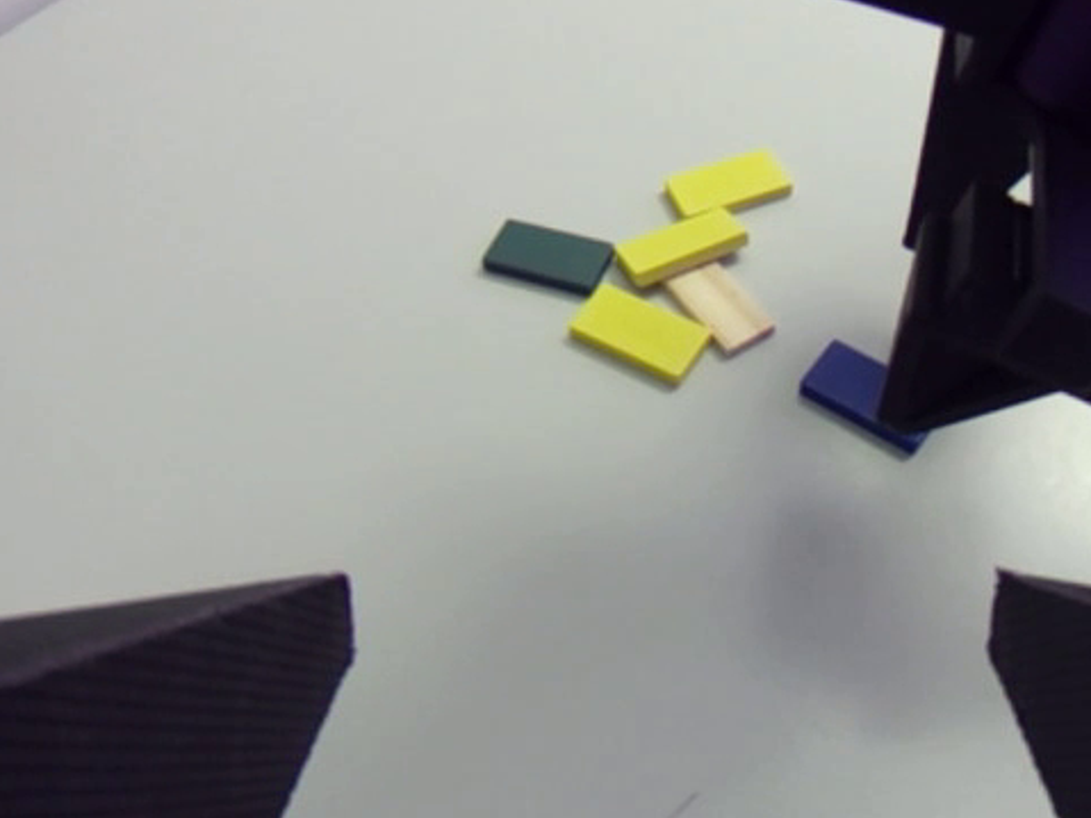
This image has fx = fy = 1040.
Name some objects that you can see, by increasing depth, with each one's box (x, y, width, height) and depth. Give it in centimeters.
1. dark blue block: [799, 340, 128, 116], 31.5 cm
2. yellow block: [569, 285, 139, 100], 33.3 cm
3. natural wooden block: [665, 262, 109, 93], 34.1 cm
4. yellow block: [615, 210, 132, 77], 35.0 cm
5. dark green block: [483, 219, 130, 75], 35.5 cm
6. yellow block: [665, 150, 128, 66], 37.2 cm

